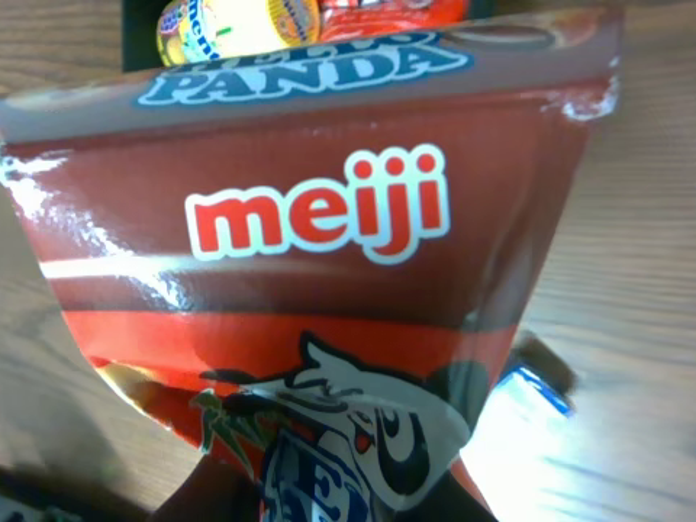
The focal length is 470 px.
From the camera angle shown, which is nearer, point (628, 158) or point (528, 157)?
point (528, 157)

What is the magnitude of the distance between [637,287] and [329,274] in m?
0.27

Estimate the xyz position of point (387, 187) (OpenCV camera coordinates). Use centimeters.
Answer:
(0.4, -0.8, 5.2)

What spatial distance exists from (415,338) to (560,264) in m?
0.25

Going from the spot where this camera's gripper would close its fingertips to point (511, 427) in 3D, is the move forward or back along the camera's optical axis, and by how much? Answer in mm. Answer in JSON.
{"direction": "forward", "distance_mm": 191}

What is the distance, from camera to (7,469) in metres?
0.48

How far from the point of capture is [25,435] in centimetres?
46.3

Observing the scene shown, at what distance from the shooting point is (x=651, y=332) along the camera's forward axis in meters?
0.27

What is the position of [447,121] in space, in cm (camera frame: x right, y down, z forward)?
(1.0, -1.5, 5.1)

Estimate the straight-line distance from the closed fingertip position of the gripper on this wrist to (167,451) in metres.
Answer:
0.37

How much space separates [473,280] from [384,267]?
0.01 metres

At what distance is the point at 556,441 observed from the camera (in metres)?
0.29

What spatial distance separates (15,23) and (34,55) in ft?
0.12

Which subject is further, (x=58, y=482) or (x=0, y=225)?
(x=58, y=482)

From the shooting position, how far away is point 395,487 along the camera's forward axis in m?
0.06

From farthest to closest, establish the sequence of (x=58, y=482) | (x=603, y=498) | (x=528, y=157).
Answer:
(x=58, y=482), (x=603, y=498), (x=528, y=157)

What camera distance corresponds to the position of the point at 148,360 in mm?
64

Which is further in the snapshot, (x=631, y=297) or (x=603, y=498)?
(x=603, y=498)

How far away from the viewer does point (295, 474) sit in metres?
0.06

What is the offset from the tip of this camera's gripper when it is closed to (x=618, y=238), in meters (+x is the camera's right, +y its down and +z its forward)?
(0.155, -0.047, 0.173)

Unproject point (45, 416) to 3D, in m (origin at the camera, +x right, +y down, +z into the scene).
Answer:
(-0.301, 0.155, 0.448)

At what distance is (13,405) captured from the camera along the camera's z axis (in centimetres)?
46.1

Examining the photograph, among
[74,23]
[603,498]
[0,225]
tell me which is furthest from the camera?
[0,225]

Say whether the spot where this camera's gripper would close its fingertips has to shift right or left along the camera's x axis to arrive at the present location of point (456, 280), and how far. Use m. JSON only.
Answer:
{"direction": "right", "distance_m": 0.019}

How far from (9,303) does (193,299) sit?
1.629 ft

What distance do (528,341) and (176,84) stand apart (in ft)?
0.91

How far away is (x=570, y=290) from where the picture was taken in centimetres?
27.9
